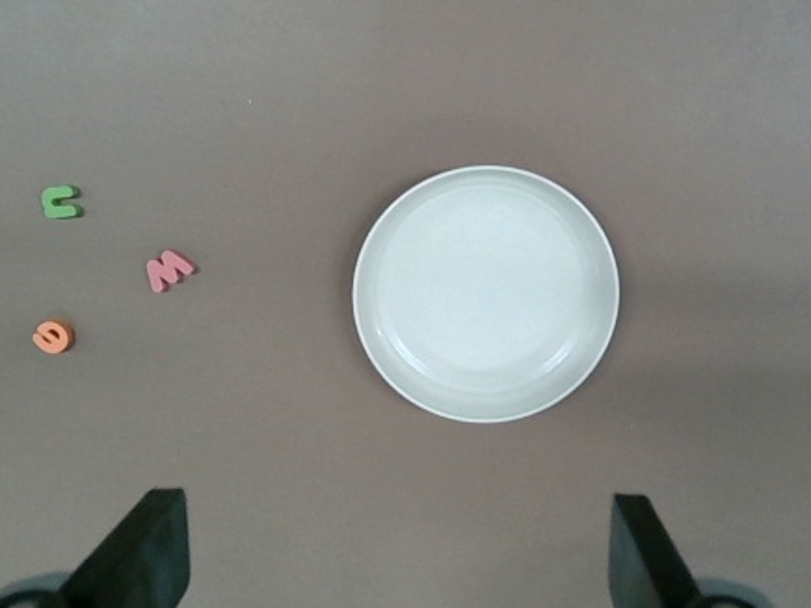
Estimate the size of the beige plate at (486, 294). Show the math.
Real size ≈ 20.0 cm
Edge pixels: (352, 294), (620, 294)
Apparent size = 620 - 352 = 268 px
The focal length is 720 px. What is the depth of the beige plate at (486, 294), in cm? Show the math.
Depth = focal length × real size / apparent size = 720 × 20.0 / 268 = 53.7 cm
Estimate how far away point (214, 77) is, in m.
0.526
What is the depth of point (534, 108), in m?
0.533
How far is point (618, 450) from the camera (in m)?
0.587
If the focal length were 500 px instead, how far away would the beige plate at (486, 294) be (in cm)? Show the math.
Depth = focal length × real size / apparent size = 500 × 20.0 / 268 = 37.3 cm
